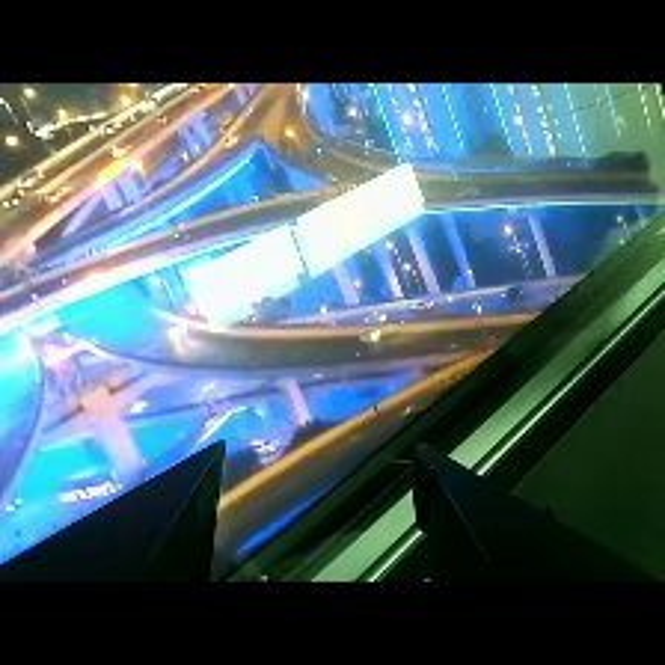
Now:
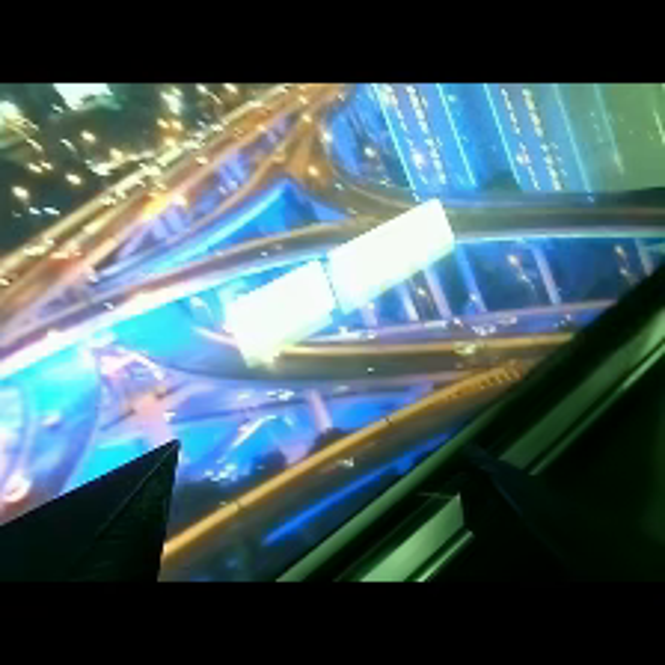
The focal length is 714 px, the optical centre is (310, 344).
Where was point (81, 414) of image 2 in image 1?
[21, 413]
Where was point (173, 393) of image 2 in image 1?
[128, 386]
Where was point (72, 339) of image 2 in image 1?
[9, 327]
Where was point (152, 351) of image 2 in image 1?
[103, 339]
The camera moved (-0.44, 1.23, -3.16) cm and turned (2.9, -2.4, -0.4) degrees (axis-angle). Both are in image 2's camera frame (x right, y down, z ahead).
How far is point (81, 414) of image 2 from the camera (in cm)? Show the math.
Same point in image 1: (21, 413)
Lens distortion: small
Corrected for the turn = (21, 413) rotated by (-2.9, 2.4, 0.4) degrees = (53, 446)
Parallax in y = 446 − 414 = 32 px
Pixels from centre = 446 − 344 = 102 px
Depth = (focal length × move down − pixels from centre × move ahead) ÷ parallax = (714 × 1.23 − 102 × (-3.16)) ÷ 32 = (878.22 − (-322.32)) ÷ 32 = 1200.54 ÷ 32 = 37.5 cm
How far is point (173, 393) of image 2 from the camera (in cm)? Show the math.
Same point in image 1: (128, 386)
Lens distortion: small
Corrected for the turn = (128, 386) rotated by (-2.9, 2.4, 0.4) degrees = (158, 421)
Parallax in y = 421 − 393 = 28 px
Pixels from centre = 421 − 344 = 77 px
Depth = (focal length × move down − pixels from centre × move ahead) ÷ parallax = (714 × 1.23 − 77 × (-3.16)) ÷ 28 = (878.22 − (-243.32)) ÷ 28 = 1121.54 ÷ 28 = 40.1 cm
